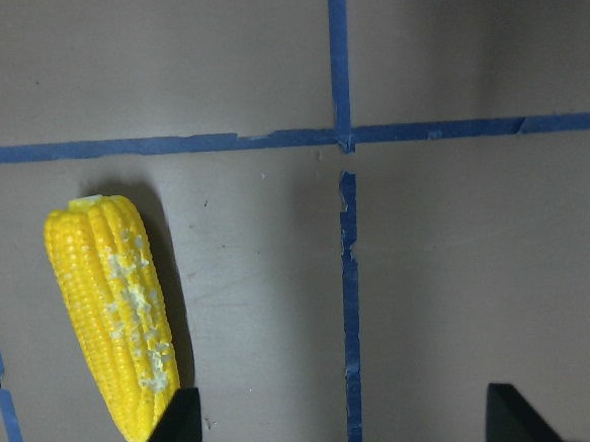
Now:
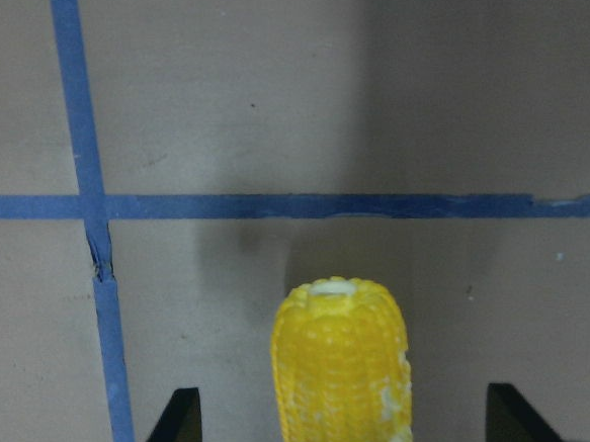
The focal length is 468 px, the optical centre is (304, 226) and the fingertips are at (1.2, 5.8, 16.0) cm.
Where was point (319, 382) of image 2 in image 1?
[66, 253]
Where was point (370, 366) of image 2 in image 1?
[98, 240]
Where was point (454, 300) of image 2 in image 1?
[196, 212]
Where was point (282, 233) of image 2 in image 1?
[70, 170]
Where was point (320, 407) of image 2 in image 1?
[69, 269]
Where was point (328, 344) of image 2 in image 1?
[68, 228]
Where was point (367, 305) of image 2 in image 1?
[100, 205]
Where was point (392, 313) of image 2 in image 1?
[119, 210]
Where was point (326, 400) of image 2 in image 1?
[70, 263]
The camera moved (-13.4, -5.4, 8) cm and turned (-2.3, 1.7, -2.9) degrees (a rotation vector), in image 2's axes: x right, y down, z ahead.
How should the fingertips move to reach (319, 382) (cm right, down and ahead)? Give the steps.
Match in image 1: (66, 253)
Lens distortion: small
Without the rotation = (66, 253) rotated by (2.3, -1.7, 2.9) degrees = (48, 222)
Disparity in x = 48 − 319 = -271 px
Pixels from centre = 48 − 304 = -256 px
Depth = (focal length × move right − pixels from centre × move ahead) ÷ disparity = (468 × (-13.4) − (-256) × 8) ÷ (-271) = (-6271.2 − (-2048)) ÷ (-271) = -4223.2 ÷ (-271) = 15.6 cm
Right of the camera = (x − centre x) × depth ÷ focal length = (319 − 304) × 15.6 ÷ 468 = 0.5 cm
Down from the camera = (y − centre y) × depth ÷ focal length = (382 − 226) × 15.6 ÷ 468 = 5.2 cm
Offset = (right, down, depth) − fingertips = (0.5, 5.2, 15.6) − (1.2, 5.8, 16.0) = (-0.7, -0.6, -0.4) cm
Would the fingertips close on that exact spot? yes
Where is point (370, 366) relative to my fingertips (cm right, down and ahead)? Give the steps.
Match in image 1: (98, 240)
Lens distortion: small
Without the rotation = (98, 240) rotated by (2.3, -1.7, 2.9) degrees = (81, 210)
Disparity in x = 81 − 370 = -289 px
Pixels from centre = 81 − 304 = -223 px
Depth = (focal length × move right − pixels from centre × move ahead) ÷ disparity = (468 × (-13.4) − (-223) × 8) ÷ (-289) = (-6271.2 − (-1784)) ÷ (-289) = -4487.2 ÷ (-289) = 15.5 cm
Right of the camera = (x − centre x) × depth ÷ focal length = (370 − 304) × 15.5 ÷ 468 = 2.2 cm
Down from the camera = (y − centre y) × depth ÷ focal length = (366 − 226) × 15.5 ÷ 468 = 4.6 cm
Offset = (right, down, depth) − fingertips = (2.2, 4.6, 15.5) − (1.2, 5.8, 16.0) = (1.0, -1.2, -0.5) cm
Would the fingertips close on that exact spot? maybe
